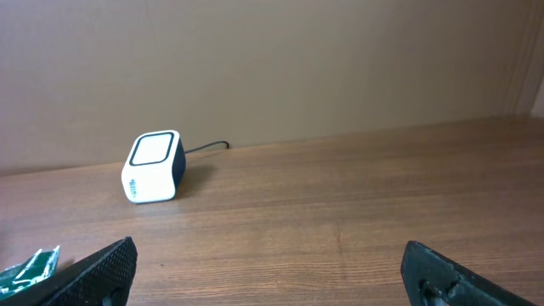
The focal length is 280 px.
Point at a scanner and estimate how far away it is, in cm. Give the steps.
Location: (153, 166)
Endpoints: (123, 166), (185, 166)
Apparent span = 185 − 123 = 62 px
Real span ≈ 10.5 cm
Depth = focal length × real span / apparent span = 280 × 10.5 / 62 = 47.4 cm
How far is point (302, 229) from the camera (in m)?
0.37
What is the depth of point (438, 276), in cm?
7.5
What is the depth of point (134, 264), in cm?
9.5
